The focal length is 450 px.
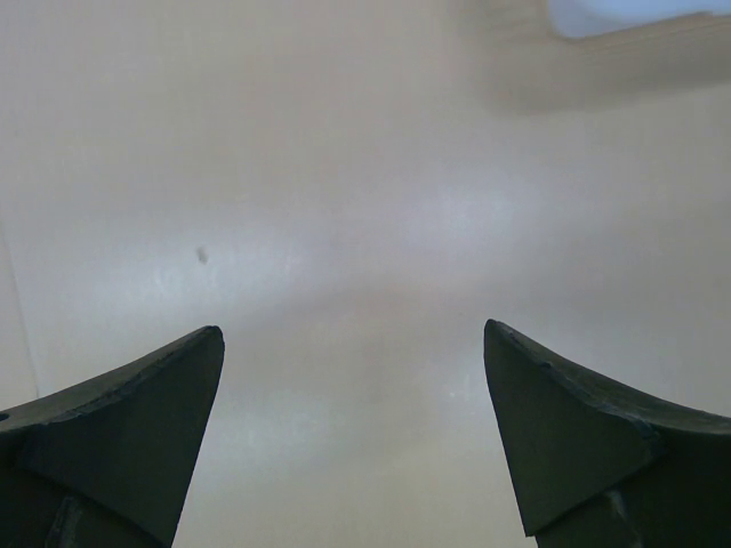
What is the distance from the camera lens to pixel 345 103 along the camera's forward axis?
0.299 m

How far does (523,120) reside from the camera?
0.295 m

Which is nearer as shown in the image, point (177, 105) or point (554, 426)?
point (554, 426)

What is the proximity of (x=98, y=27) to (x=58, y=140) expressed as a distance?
0.083 m

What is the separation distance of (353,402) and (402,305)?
0.073 m

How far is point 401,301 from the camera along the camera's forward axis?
0.986ft

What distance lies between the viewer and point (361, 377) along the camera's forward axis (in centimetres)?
30.2

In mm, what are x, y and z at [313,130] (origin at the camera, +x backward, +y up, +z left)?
(-301, 98, 36)

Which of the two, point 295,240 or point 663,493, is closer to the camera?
point 663,493

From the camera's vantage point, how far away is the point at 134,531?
9.3 cm

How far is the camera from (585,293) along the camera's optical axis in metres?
0.296

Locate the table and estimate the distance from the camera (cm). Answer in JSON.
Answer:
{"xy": [366, 171], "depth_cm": 30.0}

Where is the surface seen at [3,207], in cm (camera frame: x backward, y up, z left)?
(-31.2, 4.9, 25.5)

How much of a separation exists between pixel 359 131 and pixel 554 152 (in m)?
0.129

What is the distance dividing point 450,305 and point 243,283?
0.139 m

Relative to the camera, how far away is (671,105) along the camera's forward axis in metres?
0.291

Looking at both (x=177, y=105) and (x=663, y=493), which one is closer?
(x=663, y=493)

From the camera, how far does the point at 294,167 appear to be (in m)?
0.302
